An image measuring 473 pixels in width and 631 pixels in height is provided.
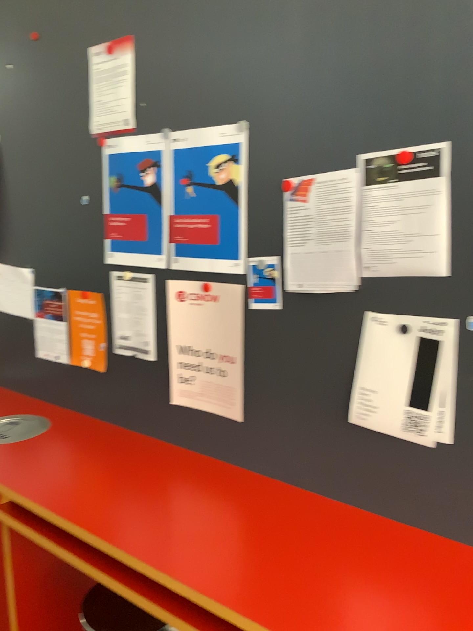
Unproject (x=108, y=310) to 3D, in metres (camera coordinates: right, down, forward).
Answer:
(-0.45, 0.01, 1.88)

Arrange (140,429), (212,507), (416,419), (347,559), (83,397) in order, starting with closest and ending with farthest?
1. (347,559)
2. (416,419)
3. (212,507)
4. (140,429)
5. (83,397)

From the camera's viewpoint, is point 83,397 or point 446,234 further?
point 83,397

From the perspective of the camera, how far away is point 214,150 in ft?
4.98

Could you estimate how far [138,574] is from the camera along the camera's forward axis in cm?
124

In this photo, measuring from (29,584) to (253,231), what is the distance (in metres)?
1.39

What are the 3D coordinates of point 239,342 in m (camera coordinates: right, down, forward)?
(0.01, 0.10, 1.55)

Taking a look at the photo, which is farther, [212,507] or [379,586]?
[212,507]

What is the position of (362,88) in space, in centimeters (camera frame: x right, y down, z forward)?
(30, -52, 125)

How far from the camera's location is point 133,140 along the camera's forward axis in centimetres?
170

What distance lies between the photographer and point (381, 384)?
131cm

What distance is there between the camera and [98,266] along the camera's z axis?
1.88 metres

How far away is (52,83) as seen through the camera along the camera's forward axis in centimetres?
190

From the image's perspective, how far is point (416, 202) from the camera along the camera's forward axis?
1.22 meters

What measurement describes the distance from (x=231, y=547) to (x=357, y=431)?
1.40 feet

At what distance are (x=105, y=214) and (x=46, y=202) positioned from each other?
35cm

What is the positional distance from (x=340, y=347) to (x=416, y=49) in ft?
2.36

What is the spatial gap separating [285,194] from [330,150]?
162 mm

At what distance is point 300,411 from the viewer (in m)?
1.47

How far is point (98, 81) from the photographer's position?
1758mm

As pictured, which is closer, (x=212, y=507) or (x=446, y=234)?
(x=446, y=234)

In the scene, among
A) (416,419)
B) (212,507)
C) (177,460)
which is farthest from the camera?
(177,460)

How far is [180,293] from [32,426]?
0.80 metres
